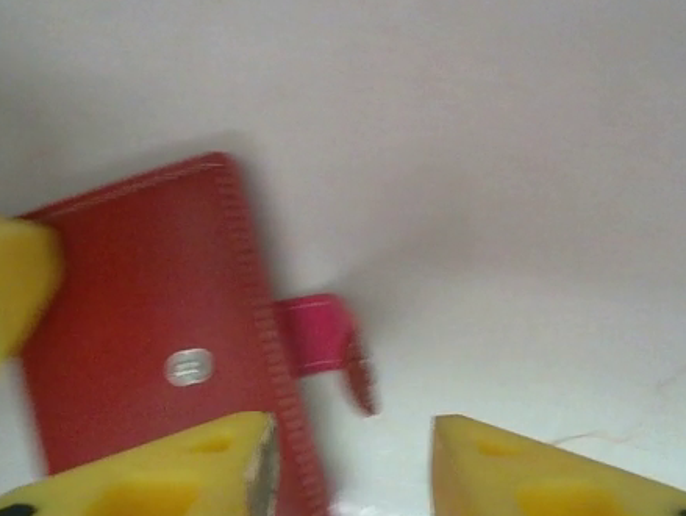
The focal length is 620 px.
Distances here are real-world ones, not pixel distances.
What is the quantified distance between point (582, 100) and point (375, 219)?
62 mm

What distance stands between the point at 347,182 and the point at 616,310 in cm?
7.9

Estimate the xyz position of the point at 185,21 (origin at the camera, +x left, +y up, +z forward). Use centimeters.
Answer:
(4.4, 6.6, 16.8)

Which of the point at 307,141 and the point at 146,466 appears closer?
the point at 146,466

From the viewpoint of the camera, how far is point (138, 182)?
0.524ft

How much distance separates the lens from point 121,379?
0.163 meters

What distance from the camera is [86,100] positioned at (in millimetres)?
173

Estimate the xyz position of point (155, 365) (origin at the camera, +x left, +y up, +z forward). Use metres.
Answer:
(0.049, -0.028, 0.162)

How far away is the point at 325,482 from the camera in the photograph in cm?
17.3

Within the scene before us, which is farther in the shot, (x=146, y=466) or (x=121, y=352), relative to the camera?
(x=121, y=352)

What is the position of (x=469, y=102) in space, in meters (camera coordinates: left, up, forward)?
(-0.034, 0.041, 0.161)

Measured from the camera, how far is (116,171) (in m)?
0.174

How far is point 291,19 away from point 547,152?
7.8 cm

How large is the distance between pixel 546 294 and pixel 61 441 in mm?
135

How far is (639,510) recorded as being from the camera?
6.6cm

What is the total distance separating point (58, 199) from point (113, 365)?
0.052 meters

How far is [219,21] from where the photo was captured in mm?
167

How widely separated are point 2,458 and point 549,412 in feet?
0.521

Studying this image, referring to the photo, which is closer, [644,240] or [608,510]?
[608,510]

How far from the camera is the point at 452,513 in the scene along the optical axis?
0.080m

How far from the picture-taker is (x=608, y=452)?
0.165m
